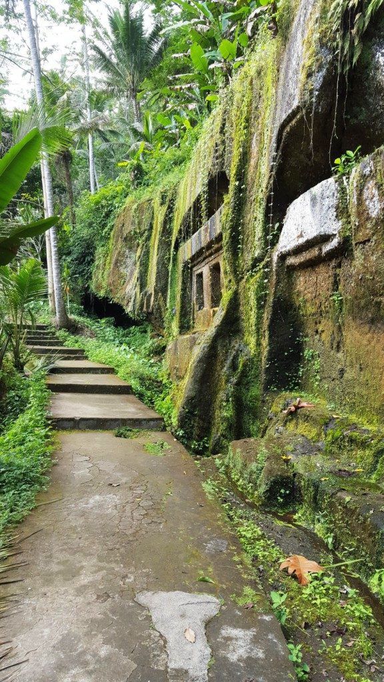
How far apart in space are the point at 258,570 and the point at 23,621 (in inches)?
49.9

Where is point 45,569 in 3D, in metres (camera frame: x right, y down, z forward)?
(-0.79, 1.22, 2.12)

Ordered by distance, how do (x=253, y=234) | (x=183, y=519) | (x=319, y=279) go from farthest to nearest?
(x=253, y=234) → (x=319, y=279) → (x=183, y=519)

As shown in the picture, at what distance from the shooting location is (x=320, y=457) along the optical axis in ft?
9.49

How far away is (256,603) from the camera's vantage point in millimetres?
1934

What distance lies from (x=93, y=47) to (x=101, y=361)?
16.5 meters

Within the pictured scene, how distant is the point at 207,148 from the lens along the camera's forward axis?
5797 mm

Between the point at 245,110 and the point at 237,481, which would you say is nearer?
the point at 237,481

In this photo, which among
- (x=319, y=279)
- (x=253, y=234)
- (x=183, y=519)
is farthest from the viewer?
(x=253, y=234)

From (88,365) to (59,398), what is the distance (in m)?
2.43

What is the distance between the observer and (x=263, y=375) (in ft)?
12.9

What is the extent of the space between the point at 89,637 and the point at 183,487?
1847 millimetres

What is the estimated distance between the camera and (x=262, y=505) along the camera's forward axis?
9.87 ft

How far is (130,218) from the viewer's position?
1103 centimetres

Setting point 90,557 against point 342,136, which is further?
point 342,136

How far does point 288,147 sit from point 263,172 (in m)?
0.40

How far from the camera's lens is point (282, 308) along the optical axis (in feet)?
12.8

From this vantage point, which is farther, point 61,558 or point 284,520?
point 284,520

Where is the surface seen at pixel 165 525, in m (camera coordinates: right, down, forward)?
(-0.18, 1.26, 2.70)

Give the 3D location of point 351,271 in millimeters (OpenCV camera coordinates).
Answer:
(1241, -541, 3080)

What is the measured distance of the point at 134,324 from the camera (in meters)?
12.8

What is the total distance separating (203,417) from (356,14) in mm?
3947

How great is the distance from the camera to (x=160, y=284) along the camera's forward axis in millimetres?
8250
